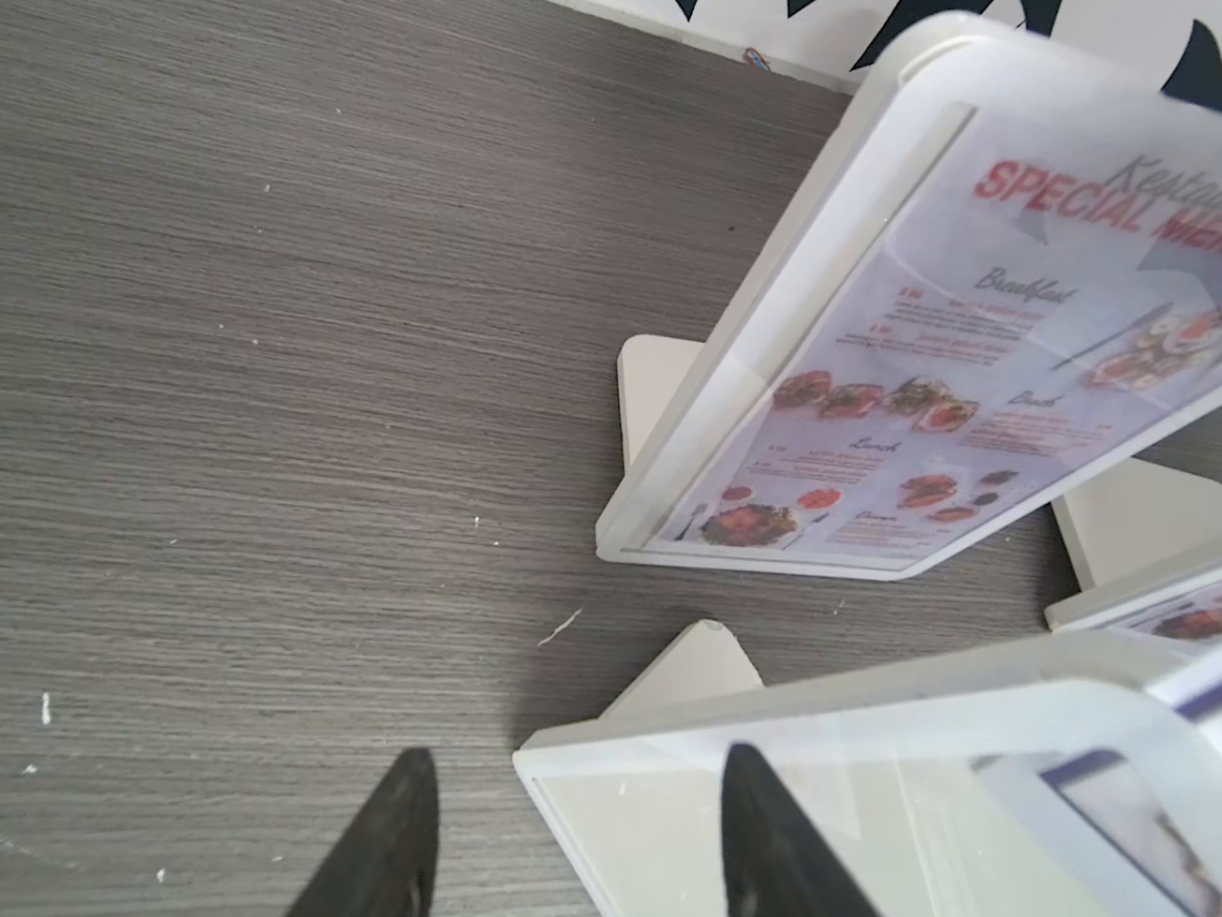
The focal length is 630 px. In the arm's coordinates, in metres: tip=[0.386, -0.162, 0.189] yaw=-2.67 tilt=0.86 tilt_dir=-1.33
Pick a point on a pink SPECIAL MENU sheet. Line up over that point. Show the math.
Pink SPECIAL MENU sheet: at (1014, 355)
Where the gripper would land: (456, 719)
Error right in the picture ~ 0.134 m
Error up in the picture ~ 0.093 m
Picture right, in the arm's axes = (cos(yaw), sin(yaw)) = (cos(-2.67), sin(-2.67)) = (-0.891, -0.454)
Picture up, in the arm's axes = (-sin(yaw), cos(yaw)) = (0.454, -0.891)
Move = error right * picture right + error up * picture up = 0.134 * (-0.891, -0.454) + 0.093 * (0.454, -0.891) = (-0.077, -0.144) m
Target = tip + move = (0.386, -0.162) + (-0.077, -0.144) = (0.309, -0.306) m
Length of the move = sqrt((-0.077)**2 + (-0.144)**2) = 0.163 m
Lined up before moving (within 0.02 m)? 0.163 >= 0.02, so no
